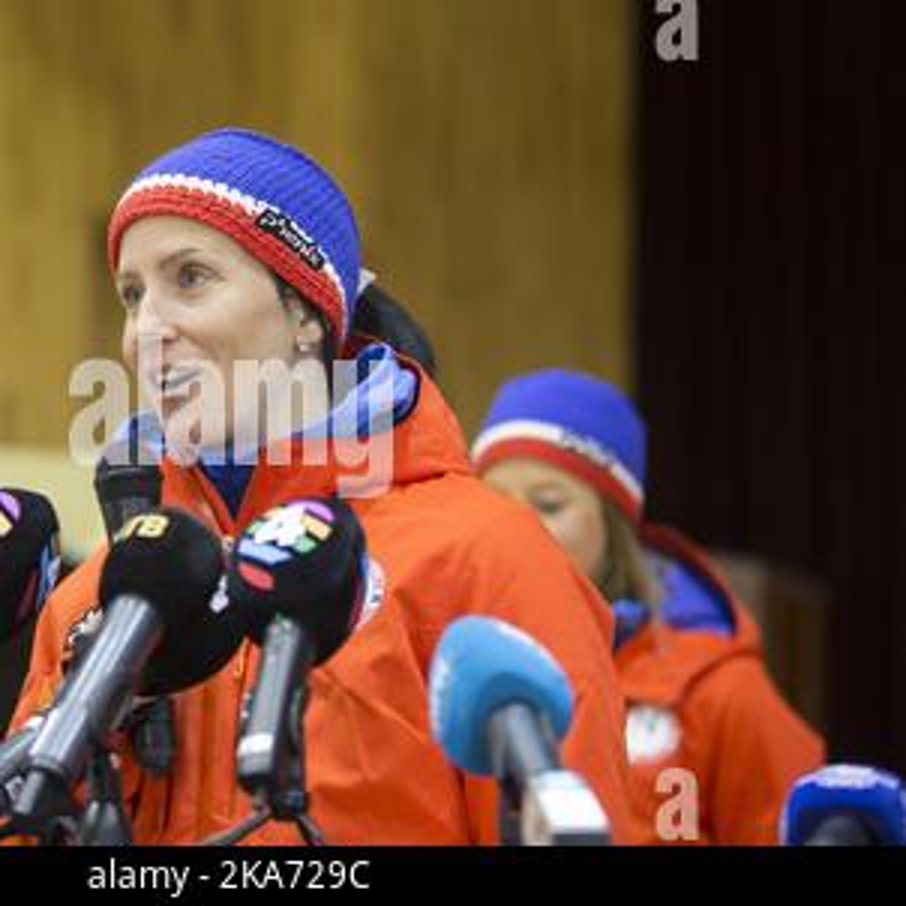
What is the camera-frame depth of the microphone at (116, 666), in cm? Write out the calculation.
Edge pixels: (172, 508), (47, 827)
True size parallel to the image plane: about 24.6 cm
Size in pixels = sqrt((172 - 47)^2 + (827 - 508)^2) = 343 px
Focal length: about 7970 px
Depth = focal length * true size / size in pixels = 7970 * 24.6 / 343 = 571.6 cm
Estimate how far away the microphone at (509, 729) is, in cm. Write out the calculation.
Edge pixels: (476, 614), (540, 845)
True size parallel to the image plane: about 17.0 cm
Size in pixels = sqrt((540 - 476)^2 + (845 - 614)^2) = 240 px
Depth = focal length * true size / size in pixels = 7970 * 17.0 / 240 = 564.5 cm
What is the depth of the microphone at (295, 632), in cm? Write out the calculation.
Edge pixels: (297, 499), (295, 816)
True size parallel to the image plane: about 22.7 cm
Size in pixels = sqrt((297 - 295)^2 + (816 - 499)^2) = 317 px
Depth = focal length * true size / size in pixels = 7970 * 22.7 / 317 = 570.7 cm
